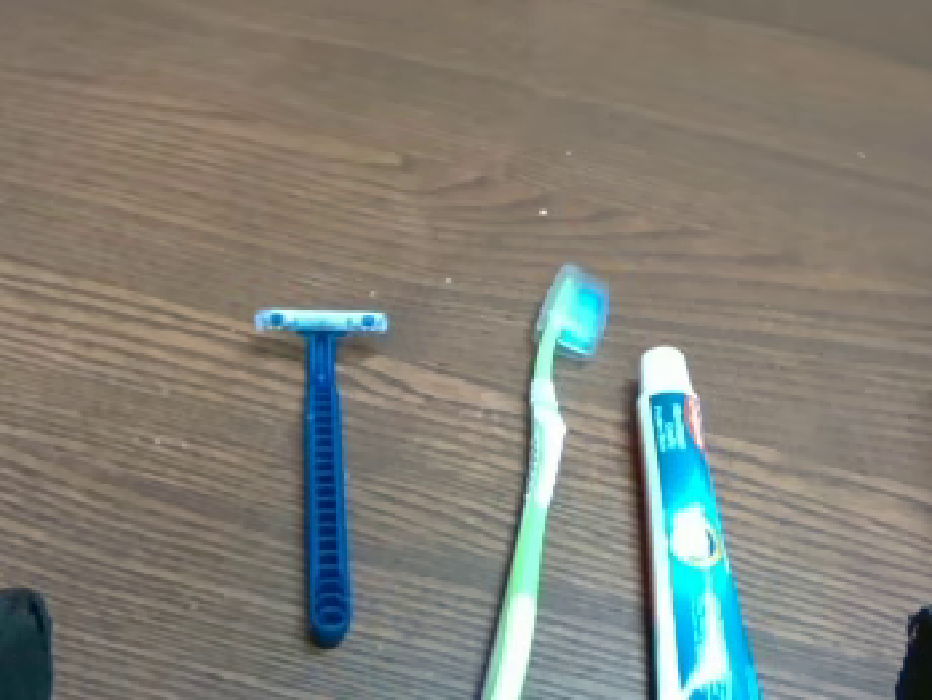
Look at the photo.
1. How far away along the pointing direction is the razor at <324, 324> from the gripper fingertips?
19.2 centimetres
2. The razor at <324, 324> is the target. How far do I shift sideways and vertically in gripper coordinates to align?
5.3 centimetres left / 5.5 centimetres down
